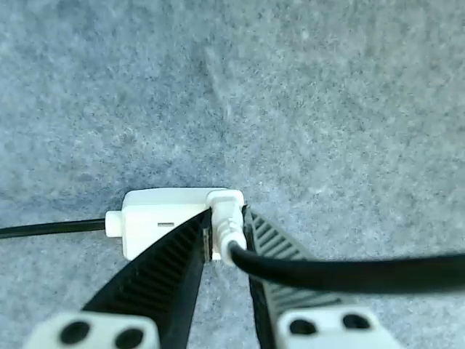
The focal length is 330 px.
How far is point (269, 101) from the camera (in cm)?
14.7
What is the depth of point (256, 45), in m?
0.138
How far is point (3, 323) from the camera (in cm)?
17.1
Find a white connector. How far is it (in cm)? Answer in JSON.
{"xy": [227, 203], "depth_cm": 13.0}
